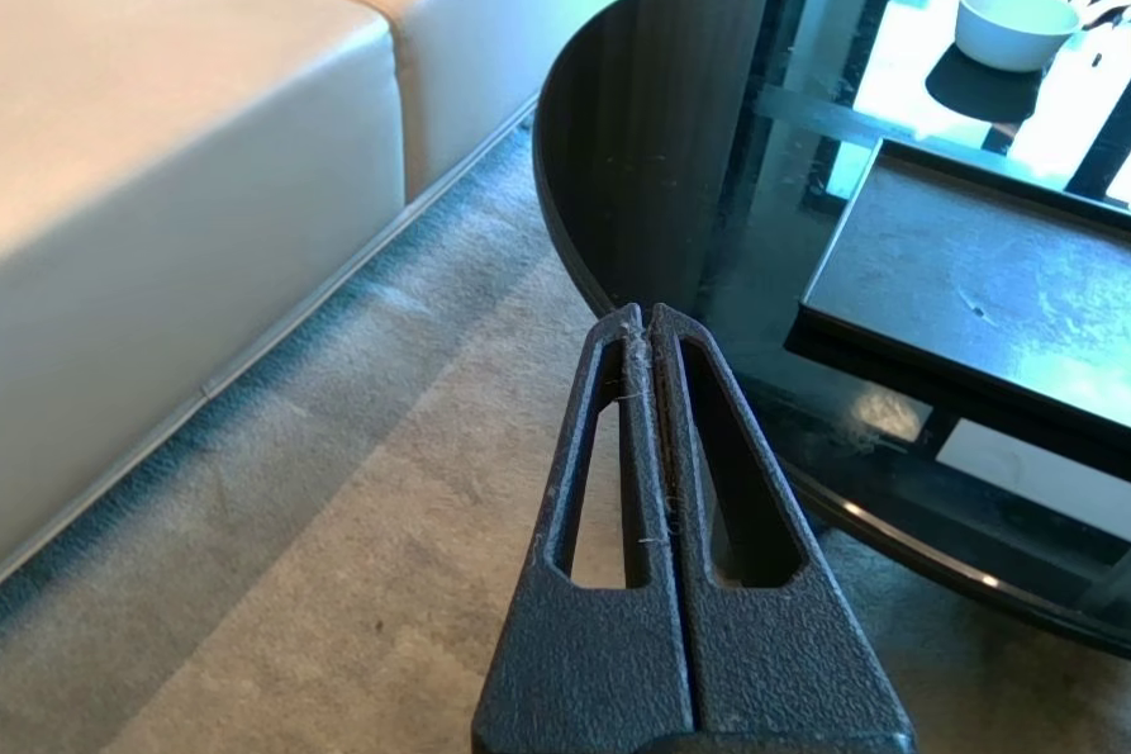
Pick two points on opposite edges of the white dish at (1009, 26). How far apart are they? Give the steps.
Real size ≈ 10.3 cm
Edges: (959, 11), (1063, 42)
Size in the image = √((1063 - 959)² + (42 - 11)²) = 109 px
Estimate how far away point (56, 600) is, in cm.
86.8
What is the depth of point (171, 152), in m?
0.709
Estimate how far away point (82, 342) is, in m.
0.702
